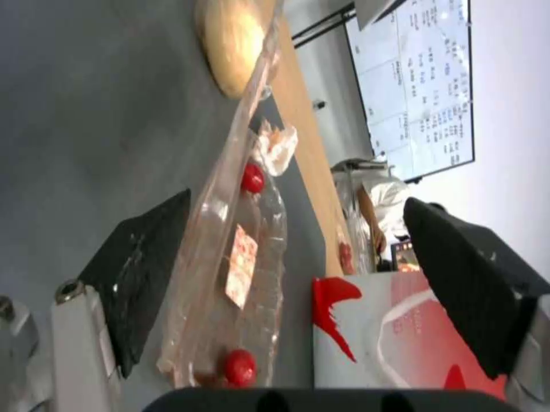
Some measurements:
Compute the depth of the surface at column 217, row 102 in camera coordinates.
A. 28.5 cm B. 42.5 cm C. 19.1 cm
A. 28.5 cm
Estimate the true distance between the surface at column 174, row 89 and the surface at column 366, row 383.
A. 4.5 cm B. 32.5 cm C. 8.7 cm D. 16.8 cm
B. 32.5 cm
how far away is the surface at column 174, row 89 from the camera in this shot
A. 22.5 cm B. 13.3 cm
A. 22.5 cm
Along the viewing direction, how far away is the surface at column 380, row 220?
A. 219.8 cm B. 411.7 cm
A. 219.8 cm
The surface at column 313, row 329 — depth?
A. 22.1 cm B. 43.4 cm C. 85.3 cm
B. 43.4 cm
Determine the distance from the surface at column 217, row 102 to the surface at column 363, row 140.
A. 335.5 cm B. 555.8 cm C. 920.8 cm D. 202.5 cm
A. 335.5 cm
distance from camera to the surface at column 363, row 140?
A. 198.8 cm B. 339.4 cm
B. 339.4 cm
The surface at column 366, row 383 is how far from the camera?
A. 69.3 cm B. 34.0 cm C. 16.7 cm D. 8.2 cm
B. 34.0 cm
